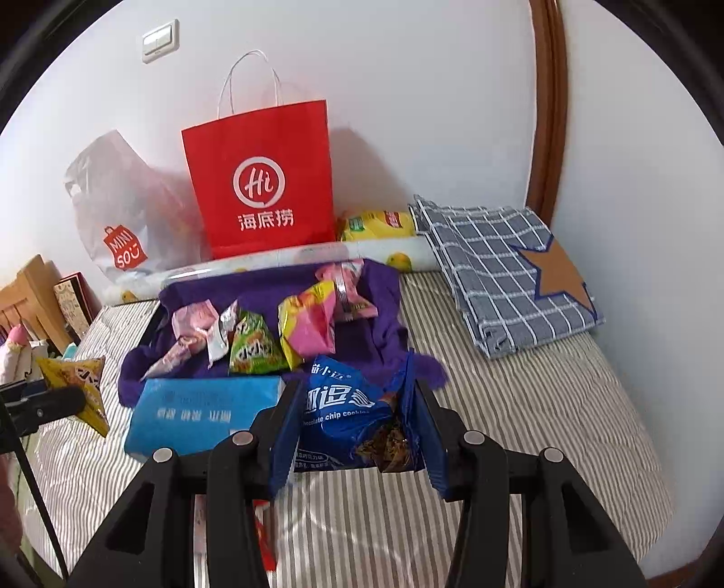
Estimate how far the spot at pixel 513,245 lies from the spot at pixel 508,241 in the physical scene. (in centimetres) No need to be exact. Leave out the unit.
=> 1
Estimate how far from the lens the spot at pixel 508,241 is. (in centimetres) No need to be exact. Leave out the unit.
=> 43
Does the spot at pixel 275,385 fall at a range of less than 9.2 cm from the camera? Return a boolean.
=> False
